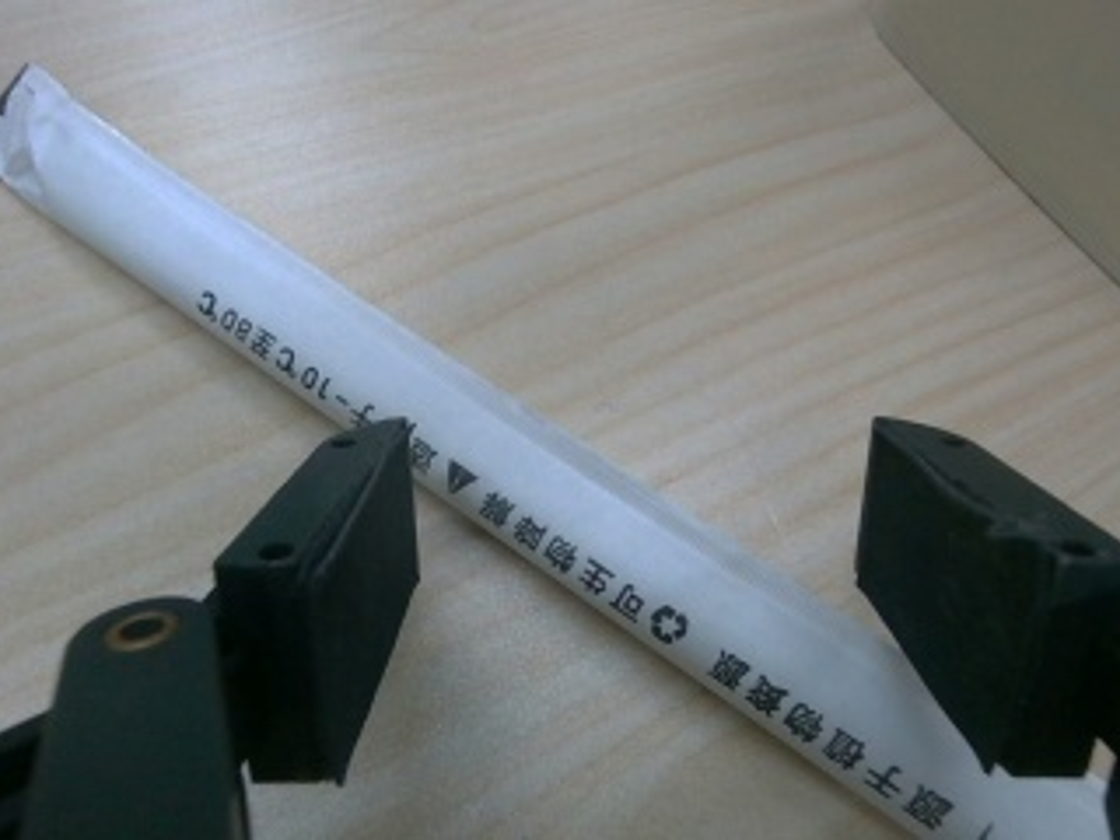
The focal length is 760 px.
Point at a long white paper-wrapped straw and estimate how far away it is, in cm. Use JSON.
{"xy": [705, 603], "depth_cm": 10.4}
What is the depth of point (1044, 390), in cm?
14.0
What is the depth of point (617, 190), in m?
0.16
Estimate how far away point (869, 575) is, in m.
0.10
